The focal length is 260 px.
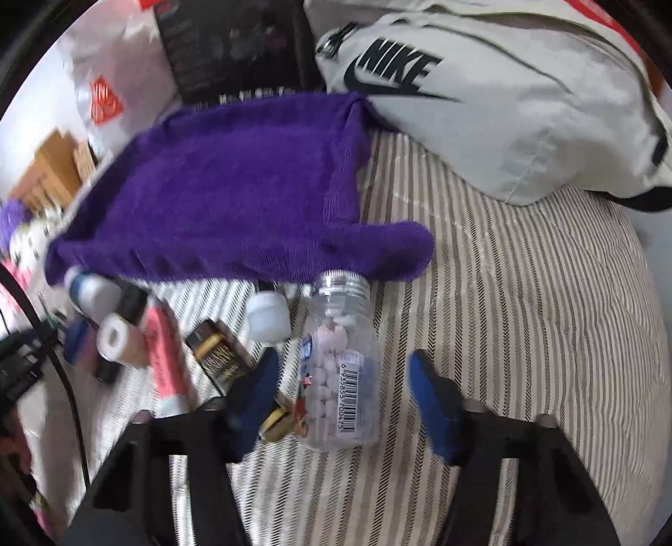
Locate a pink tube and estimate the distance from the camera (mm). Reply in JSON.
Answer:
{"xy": [165, 359], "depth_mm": 128}

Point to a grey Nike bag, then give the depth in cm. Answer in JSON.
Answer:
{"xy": [488, 102], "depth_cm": 13.1}

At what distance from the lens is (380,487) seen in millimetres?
97

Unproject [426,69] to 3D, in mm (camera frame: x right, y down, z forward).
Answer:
(69, -163, 154)

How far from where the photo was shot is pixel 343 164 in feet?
0.55

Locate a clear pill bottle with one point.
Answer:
(341, 368)

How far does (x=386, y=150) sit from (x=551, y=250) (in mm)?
172

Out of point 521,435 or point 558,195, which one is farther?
point 558,195

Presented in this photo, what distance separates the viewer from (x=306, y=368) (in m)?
0.10

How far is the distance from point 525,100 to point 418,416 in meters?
0.20

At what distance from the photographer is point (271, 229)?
0.586ft

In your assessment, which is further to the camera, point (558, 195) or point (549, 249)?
point (558, 195)

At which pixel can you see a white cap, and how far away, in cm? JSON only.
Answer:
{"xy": [269, 318], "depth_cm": 13.0}

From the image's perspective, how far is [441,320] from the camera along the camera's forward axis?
140 mm

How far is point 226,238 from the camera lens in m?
0.14

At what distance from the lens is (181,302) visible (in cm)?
16.0

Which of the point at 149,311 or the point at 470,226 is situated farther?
the point at 470,226

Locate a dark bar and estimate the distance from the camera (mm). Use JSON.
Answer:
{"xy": [221, 350], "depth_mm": 132}

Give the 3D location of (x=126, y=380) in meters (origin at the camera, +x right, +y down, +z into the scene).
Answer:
(-0.149, 0.073, 0.131)

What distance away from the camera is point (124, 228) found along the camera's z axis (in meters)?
0.21

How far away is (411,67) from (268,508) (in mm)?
315
